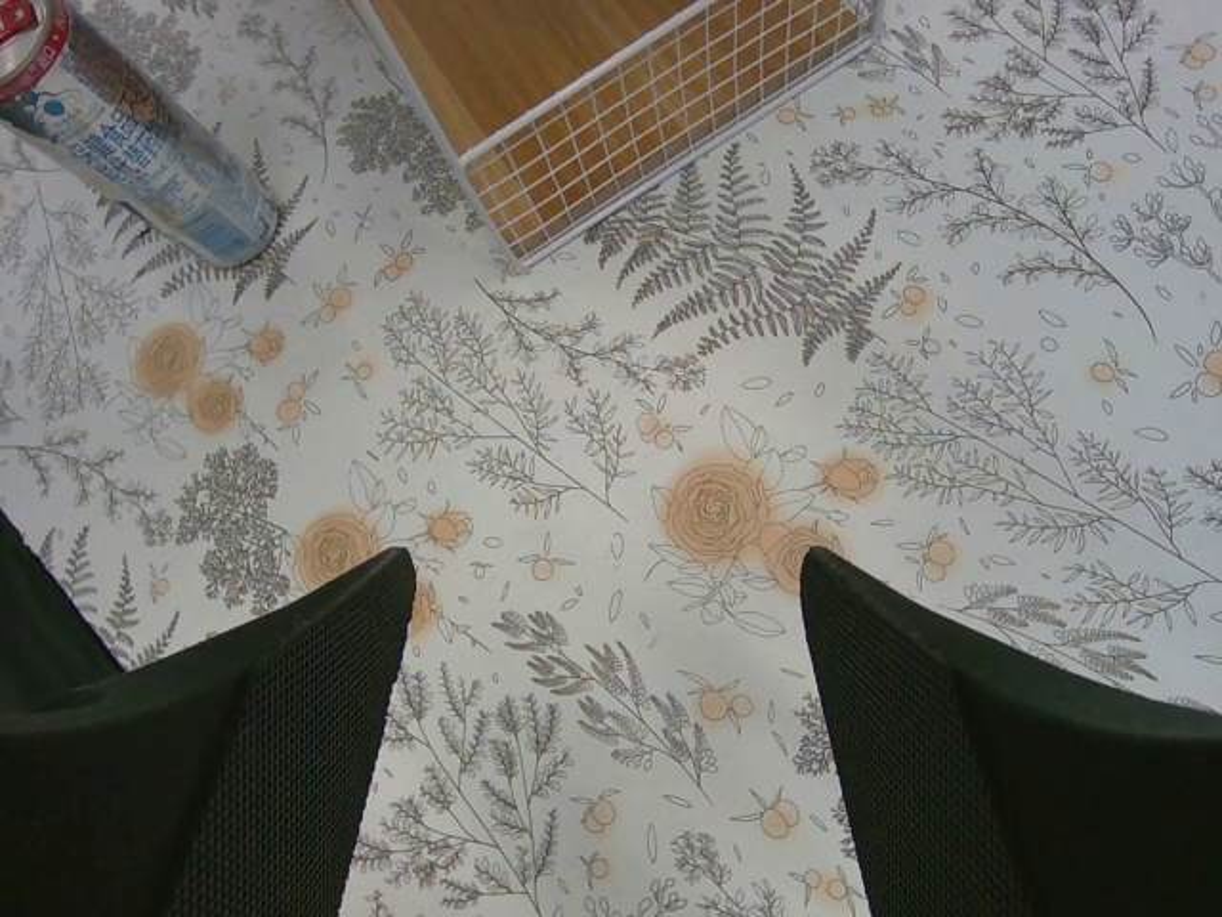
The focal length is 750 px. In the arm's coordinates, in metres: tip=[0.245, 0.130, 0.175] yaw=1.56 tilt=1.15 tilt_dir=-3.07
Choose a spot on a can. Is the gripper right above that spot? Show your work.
Can: at (79, 100)
Spot straight below the gripper: (685, 619)
Gap right in the image: about -0.211 m
Gap up in the image: about 0.184 m
Image right, in the arm's axes = (cos(yaw), sin(yaw)) = (cos(1.56), sin(1.56)) = (0.011, 1.000)
Image up, in the arm's axes = (-sin(yaw), cos(yaw)) = (-1.000, 0.011)
Move = gap right * image right + gap up * image up = -0.211 * (0.011, 1.000) + 0.184 * (-1.000, 0.011) = (-0.186, -0.209) m
Goal = tip + move = (0.245, 0.130) + (-0.186, -0.209) = (0.059, -0.079) m
Distance to move = sqrt((-0.186)^2 + (-0.209)^2) = 0.280 m
Lined up (within 0.02 m)? 0.280 >= 0.02, so no
